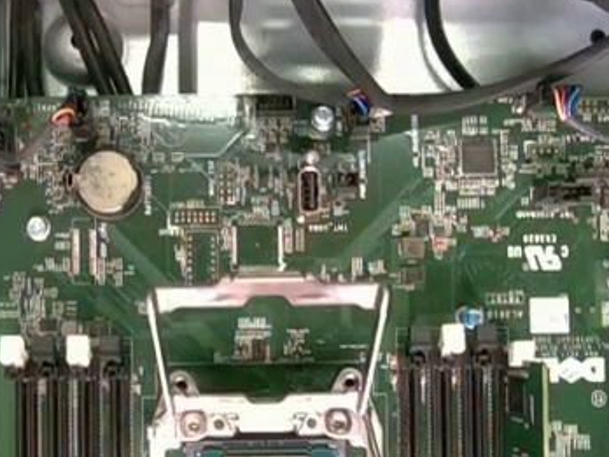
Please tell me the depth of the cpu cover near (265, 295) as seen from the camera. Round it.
Somewhere near 22 centimetres.

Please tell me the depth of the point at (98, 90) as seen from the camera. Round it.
Somewhere near 24 centimetres.

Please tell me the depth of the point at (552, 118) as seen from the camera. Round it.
Somewhere near 24 centimetres.

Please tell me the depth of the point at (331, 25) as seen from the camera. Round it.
Somewhere near 19 centimetres.

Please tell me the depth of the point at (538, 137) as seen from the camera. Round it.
Somewhere near 24 centimetres.

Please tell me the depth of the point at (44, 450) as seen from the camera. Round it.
Somewhere near 21 centimetres.

